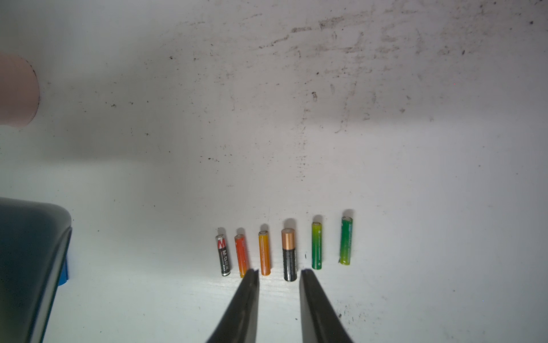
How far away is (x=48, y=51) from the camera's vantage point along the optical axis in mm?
251

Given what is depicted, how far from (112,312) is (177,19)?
1.180ft

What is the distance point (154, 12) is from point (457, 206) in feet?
1.192

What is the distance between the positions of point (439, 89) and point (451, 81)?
1.1 cm

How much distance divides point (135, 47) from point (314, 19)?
0.206m

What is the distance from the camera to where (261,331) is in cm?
22.1

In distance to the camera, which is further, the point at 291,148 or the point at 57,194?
the point at 57,194

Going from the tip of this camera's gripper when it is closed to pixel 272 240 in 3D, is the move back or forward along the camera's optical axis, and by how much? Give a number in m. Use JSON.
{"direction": "forward", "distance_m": 0.114}

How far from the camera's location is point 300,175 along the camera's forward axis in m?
0.198

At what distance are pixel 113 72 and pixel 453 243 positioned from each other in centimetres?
40.4

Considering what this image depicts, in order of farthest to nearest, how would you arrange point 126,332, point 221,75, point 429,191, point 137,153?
point 126,332
point 137,153
point 221,75
point 429,191

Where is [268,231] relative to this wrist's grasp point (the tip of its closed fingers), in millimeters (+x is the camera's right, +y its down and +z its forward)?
(-6, 10, 114)

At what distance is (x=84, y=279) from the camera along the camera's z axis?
0.879 feet

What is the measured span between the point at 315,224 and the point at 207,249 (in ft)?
0.421

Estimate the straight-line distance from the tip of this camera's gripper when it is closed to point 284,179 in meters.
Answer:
0.115

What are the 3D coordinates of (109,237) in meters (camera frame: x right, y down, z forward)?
(-0.216, 0.081, 0.252)

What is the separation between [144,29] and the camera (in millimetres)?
222

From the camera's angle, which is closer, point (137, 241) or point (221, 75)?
point (221, 75)

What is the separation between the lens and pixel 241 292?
0.259ft

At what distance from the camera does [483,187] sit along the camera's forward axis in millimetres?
168

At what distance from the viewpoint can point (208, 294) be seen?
0.230 meters

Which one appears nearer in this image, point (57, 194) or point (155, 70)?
point (155, 70)

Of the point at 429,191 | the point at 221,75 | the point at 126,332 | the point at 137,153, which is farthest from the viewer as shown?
the point at 126,332

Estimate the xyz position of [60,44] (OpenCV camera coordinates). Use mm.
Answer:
(-274, -152, 246)

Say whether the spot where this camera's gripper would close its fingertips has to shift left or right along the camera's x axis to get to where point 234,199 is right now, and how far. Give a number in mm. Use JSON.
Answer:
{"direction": "left", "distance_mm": 44}

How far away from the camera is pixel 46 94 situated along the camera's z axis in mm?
257

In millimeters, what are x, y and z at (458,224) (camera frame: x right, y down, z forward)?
(168, 45, 174)
